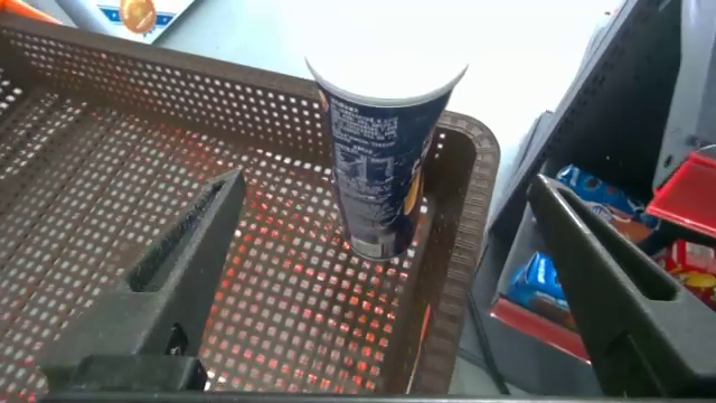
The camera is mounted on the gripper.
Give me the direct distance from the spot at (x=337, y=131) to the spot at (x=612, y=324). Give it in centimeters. 12.4 centimeters
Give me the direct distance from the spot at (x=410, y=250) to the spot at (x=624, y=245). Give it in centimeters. 23.6 centimeters
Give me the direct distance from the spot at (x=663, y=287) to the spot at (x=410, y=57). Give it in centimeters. 11.3 centimeters
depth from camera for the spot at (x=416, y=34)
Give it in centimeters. 15.3 centimeters
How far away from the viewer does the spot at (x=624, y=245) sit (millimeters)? 92 millimeters
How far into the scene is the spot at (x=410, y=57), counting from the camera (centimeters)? 14.8 centimeters
